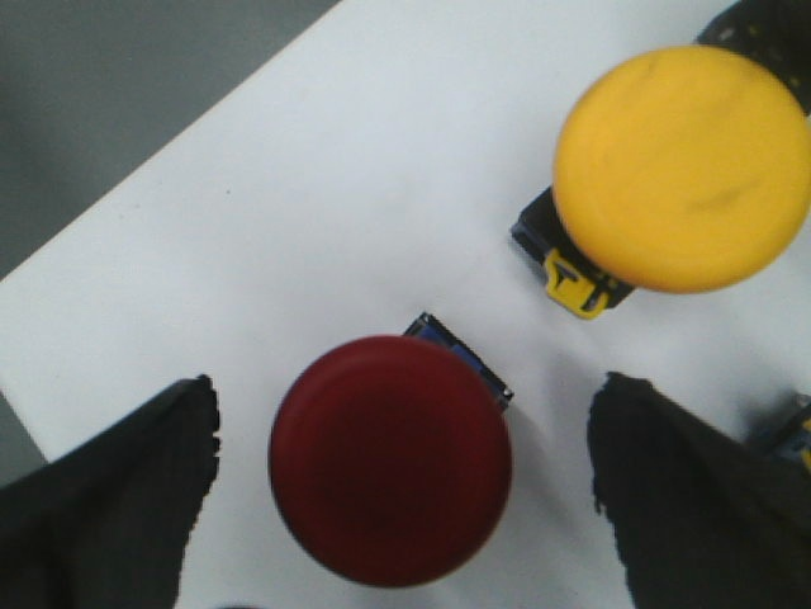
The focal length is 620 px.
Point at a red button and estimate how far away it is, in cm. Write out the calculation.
Pixel: (393, 459)
Endpoints: (270, 461), (511, 461)
Size in pixels = 511 − 270 = 241 px
Physical size ≈ 3.7 cm
Distance = focal length × physical size ÷ size in pixels = 620 × 3.7 ÷ 241 = 9.5 cm
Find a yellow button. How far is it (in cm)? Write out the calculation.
Pixel: (682, 157)
Endpoints: (682, 47), (682, 291)
Size in pixels = 291 − 47 = 244 px
Physical size ≈ 3.7 cm
Distance = focal length × physical size ÷ size in pixels = 620 × 3.7 ÷ 244 = 9.4 cm
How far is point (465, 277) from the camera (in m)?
0.171
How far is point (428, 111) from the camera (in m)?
0.175
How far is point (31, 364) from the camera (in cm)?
18.4
